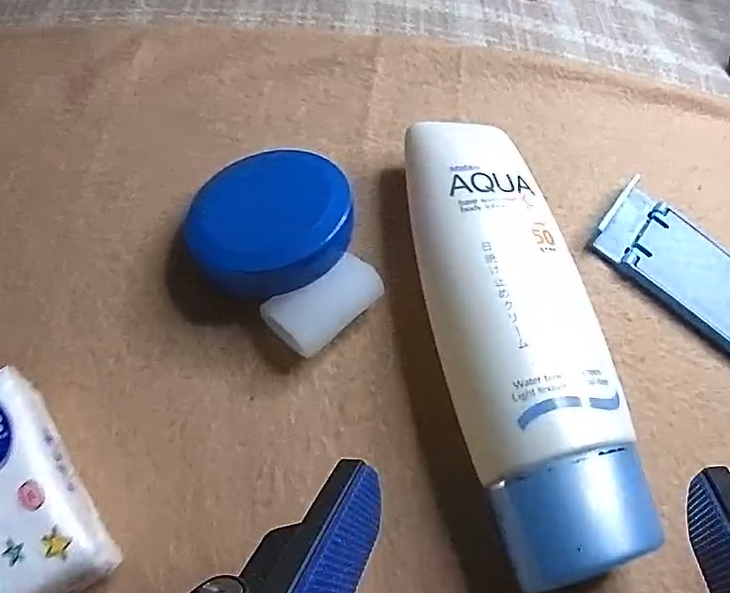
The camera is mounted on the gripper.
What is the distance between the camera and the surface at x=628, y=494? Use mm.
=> approximately 126 millimetres
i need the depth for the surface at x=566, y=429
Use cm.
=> approximately 13.0 centimetres
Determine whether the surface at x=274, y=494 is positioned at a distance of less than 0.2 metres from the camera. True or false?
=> true
